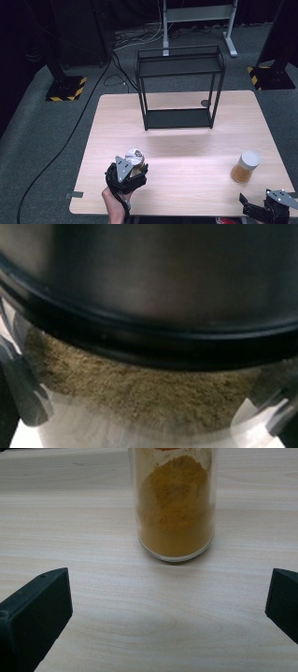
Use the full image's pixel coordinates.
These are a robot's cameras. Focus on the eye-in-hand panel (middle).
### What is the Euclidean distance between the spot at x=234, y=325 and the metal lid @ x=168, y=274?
approx. 0.012 m

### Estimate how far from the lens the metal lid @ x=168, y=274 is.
approx. 0.043 m

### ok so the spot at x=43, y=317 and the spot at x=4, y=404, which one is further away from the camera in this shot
the spot at x=4, y=404

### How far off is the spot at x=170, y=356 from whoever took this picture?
approx. 0.051 m

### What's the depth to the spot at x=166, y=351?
approx. 0.051 m

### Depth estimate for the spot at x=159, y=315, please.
approx. 0.048 m

